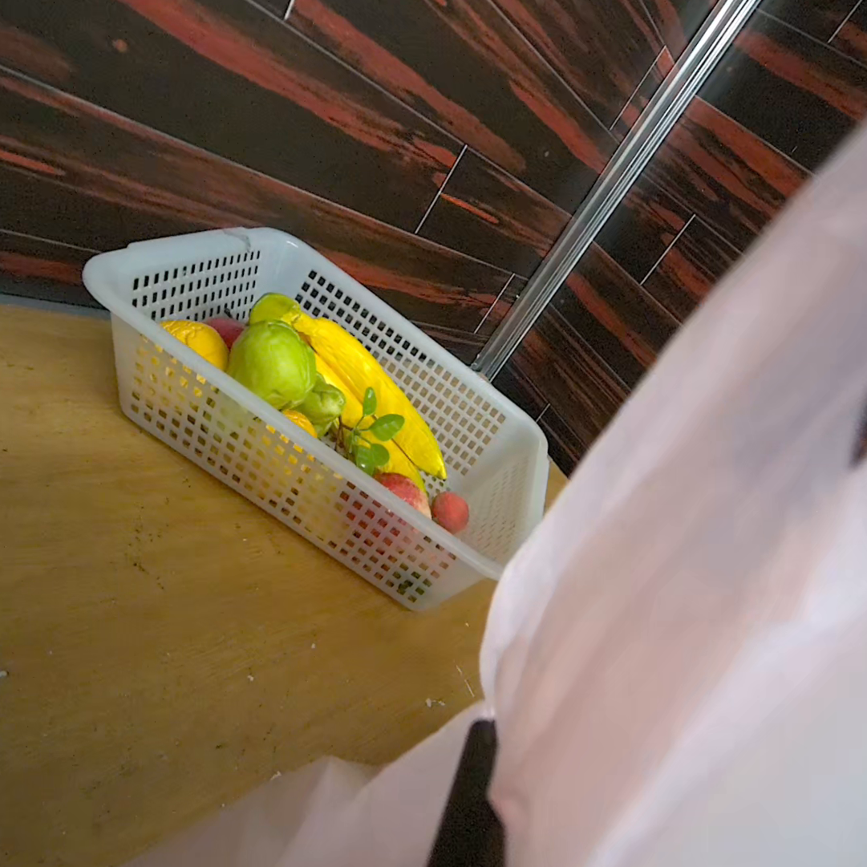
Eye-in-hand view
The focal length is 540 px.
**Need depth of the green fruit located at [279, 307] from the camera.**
~43.1 centimetres

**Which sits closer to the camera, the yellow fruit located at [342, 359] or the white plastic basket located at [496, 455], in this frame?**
The yellow fruit

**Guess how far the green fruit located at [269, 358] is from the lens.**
~37.6 centimetres

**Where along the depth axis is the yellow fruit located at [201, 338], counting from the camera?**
~38.7 centimetres

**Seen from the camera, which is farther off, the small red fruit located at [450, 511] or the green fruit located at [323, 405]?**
The small red fruit

